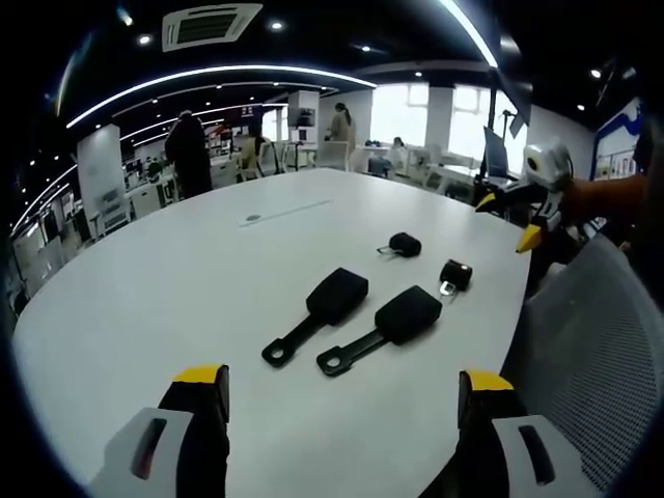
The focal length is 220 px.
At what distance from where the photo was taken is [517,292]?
0.308 m

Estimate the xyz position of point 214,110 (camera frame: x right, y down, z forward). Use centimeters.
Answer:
(-337.4, -405.9, 399.8)

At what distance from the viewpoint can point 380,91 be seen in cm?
389.9

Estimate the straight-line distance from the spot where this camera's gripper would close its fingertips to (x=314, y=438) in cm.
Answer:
10.4

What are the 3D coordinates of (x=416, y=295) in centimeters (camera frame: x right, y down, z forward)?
(9.1, 3.7, 26.1)

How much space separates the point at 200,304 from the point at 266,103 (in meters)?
6.787

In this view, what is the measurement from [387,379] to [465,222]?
52.6 centimetres

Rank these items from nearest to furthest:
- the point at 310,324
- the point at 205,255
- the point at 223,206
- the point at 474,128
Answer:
the point at 310,324 < the point at 205,255 < the point at 223,206 < the point at 474,128

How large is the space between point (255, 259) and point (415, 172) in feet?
10.621

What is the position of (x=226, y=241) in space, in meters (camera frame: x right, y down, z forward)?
(-0.256, -0.053, 0.437)

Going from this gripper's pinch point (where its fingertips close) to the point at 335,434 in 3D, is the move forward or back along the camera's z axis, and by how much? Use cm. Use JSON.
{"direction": "forward", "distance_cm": 3.9}

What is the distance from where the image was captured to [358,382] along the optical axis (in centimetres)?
20.0

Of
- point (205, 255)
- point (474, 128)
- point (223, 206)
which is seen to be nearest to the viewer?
point (205, 255)

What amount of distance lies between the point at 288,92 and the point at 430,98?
11.994 ft

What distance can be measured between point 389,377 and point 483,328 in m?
0.155

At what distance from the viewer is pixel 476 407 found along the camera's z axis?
0.063 meters

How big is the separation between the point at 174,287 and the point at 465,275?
0.486 m

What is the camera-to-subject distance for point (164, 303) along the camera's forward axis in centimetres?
26.9

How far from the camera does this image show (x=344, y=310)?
266 mm

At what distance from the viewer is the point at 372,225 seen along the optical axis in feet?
1.650

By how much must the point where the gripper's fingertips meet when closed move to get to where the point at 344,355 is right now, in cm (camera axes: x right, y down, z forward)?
(-0.1, 3.7, 10.6)

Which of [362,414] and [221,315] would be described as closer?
[362,414]

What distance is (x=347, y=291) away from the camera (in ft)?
0.888

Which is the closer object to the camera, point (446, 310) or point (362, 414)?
point (362, 414)

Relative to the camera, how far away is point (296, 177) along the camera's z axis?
36.68 inches

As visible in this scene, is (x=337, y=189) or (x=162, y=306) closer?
(x=162, y=306)

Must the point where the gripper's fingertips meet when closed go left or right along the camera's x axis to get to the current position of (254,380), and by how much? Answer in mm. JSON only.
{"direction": "left", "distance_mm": 95}
